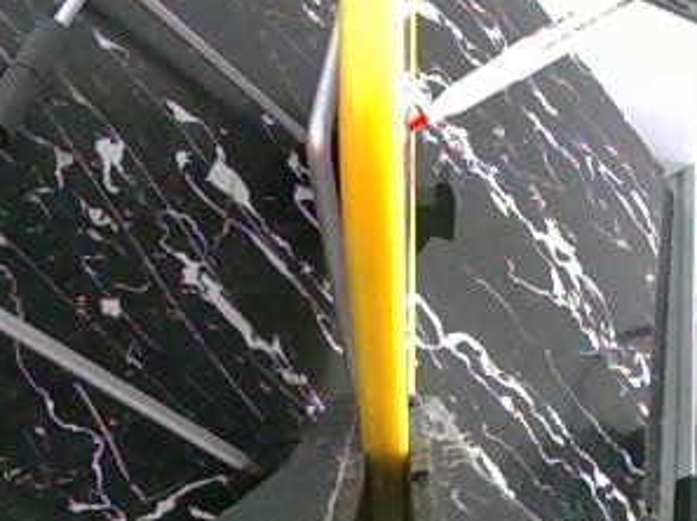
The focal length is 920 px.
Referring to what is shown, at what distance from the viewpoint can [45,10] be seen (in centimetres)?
30.4

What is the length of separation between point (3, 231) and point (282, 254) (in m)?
0.106

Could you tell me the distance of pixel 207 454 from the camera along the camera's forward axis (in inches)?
10.44

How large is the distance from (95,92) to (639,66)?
563 mm

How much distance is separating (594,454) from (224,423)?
0.223 meters

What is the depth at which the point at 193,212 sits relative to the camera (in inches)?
12.14

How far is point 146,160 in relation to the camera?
0.304 m

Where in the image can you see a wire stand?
[1, 118]

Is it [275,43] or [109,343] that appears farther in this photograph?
[275,43]

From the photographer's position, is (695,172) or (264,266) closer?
(264,266)

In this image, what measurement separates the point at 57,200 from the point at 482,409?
0.633 ft

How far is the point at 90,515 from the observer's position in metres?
0.229

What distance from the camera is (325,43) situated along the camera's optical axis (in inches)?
16.75

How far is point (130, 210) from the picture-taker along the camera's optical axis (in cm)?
28.9

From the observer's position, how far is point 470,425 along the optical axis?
36.6 centimetres

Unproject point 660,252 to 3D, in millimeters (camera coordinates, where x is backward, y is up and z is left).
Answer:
(-633, 6, -219)

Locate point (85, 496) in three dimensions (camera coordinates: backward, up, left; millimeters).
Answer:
(-231, -59, 66)

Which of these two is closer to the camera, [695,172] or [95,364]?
[95,364]
